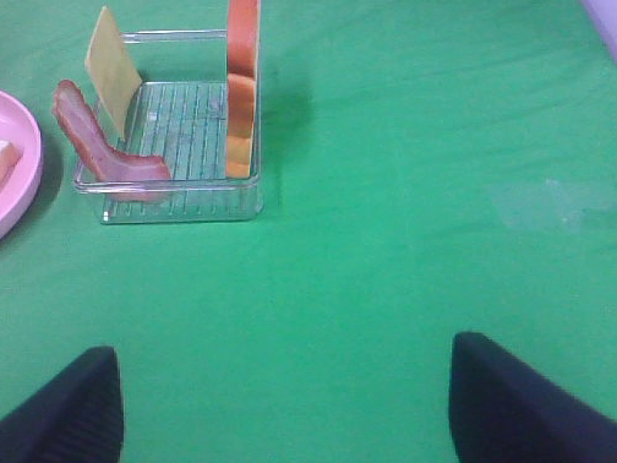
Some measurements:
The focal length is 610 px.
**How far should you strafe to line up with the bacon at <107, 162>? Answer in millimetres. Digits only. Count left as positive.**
+124

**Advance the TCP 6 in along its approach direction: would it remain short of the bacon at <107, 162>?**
yes

